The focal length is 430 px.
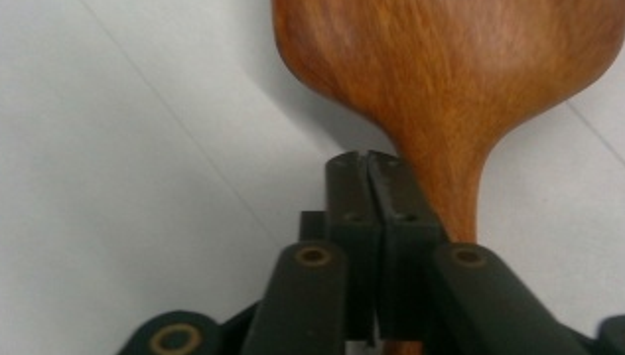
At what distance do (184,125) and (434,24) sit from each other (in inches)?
3.36

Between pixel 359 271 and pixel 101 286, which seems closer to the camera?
pixel 359 271

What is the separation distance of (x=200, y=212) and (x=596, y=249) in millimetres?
117

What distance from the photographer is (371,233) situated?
0.245 ft

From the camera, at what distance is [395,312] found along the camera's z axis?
75 millimetres

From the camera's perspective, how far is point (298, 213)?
0.129 m

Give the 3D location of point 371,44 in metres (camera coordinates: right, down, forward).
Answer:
(0.012, -0.026, 0.082)

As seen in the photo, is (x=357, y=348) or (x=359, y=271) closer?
(x=359, y=271)

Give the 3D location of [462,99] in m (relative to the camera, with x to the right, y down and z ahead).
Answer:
(0.028, -0.015, 0.079)

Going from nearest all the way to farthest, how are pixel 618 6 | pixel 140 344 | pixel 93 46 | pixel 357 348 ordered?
pixel 140 344 → pixel 618 6 → pixel 357 348 → pixel 93 46

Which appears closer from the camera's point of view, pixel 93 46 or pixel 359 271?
pixel 359 271

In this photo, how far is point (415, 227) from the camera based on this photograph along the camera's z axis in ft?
0.238

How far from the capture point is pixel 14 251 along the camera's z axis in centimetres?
13.7

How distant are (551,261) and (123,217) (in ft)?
0.423

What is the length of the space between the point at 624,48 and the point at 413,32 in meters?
0.088

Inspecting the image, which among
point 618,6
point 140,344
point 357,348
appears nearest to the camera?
point 140,344

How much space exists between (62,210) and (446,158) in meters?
0.119

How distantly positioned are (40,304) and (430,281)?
0.125 m

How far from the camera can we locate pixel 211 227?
0.433 feet

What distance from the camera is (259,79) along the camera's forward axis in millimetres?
133

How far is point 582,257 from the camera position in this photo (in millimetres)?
121

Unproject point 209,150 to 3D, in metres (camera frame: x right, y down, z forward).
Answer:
(-0.032, -0.008, 0.133)

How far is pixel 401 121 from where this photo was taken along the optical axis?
0.083m
